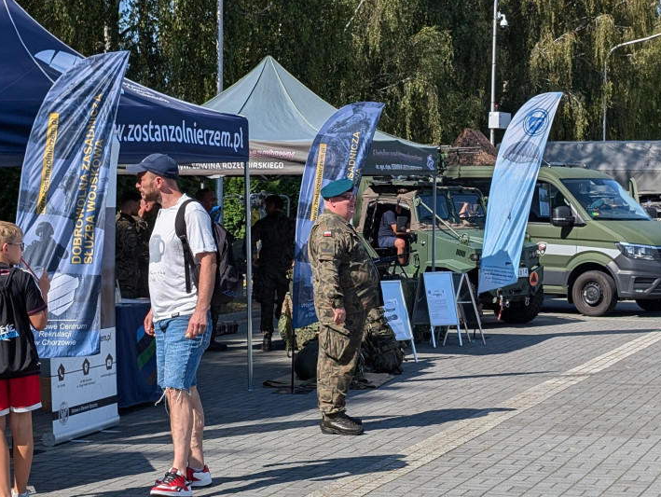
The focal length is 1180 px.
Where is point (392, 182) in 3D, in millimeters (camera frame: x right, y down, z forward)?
(894, -961, 17084)

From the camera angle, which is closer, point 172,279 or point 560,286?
point 172,279

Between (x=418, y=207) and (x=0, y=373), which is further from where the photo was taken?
(x=418, y=207)

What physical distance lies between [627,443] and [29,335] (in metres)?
4.36

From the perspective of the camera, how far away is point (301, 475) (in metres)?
7.46

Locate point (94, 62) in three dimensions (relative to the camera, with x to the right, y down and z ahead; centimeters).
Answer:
(-160, -127, 807)

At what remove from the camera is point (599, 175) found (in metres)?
19.6

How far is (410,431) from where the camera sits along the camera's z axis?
898cm

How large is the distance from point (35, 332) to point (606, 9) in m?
35.0

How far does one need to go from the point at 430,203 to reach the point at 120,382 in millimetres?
7905

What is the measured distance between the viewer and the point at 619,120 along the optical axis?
40436 mm

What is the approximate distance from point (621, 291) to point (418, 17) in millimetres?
19435

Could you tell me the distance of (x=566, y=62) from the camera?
38.0 m

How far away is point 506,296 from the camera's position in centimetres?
1625

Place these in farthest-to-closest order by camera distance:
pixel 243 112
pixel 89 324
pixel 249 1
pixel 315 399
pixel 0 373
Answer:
pixel 249 1, pixel 243 112, pixel 315 399, pixel 89 324, pixel 0 373

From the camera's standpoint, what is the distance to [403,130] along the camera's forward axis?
3442 cm

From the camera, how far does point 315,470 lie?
24.9 ft

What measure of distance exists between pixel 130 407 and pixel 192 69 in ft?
49.4

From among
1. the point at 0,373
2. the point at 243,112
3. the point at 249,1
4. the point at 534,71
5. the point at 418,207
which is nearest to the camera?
the point at 0,373

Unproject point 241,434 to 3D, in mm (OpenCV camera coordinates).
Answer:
(-667, 1405, 8880)

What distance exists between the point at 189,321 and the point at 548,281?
12954 mm

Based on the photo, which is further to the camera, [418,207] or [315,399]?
[418,207]

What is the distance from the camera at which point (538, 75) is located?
124ft
